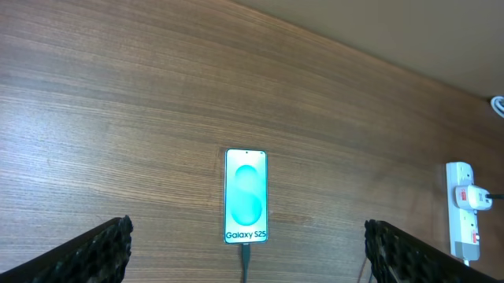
Prompt: The phone at 246,168 — how long is it in cm?
Response: Around 14.4 cm long.

Prompt: Is the phone at 246,168 more than 20 cm wide, edge to edge? (yes/no)
Response: No.

Prompt: What's the straight distance from the socket at 462,218 over to the phone at 246,168 in cm?
Response: approx 48.6 cm

Prompt: i need the depth for the phone at 246,168
[cm]
Response: Its depth is about 41.4 cm.

Prompt: The socket at 462,218 — depth in cm?
Response: I'd say 53.4 cm.

